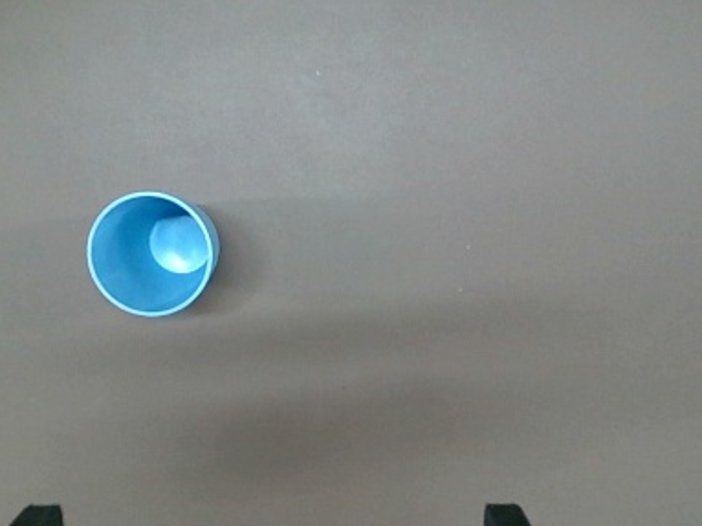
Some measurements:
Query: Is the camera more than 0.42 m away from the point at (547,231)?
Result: Yes
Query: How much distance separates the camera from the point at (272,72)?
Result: 0.529 m
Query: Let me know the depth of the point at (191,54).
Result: 0.525 m
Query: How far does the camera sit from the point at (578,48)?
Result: 0.537 m
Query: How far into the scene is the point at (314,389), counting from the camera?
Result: 0.563 m
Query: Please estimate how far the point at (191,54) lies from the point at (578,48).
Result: 0.290 m
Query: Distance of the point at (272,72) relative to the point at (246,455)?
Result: 0.301 m
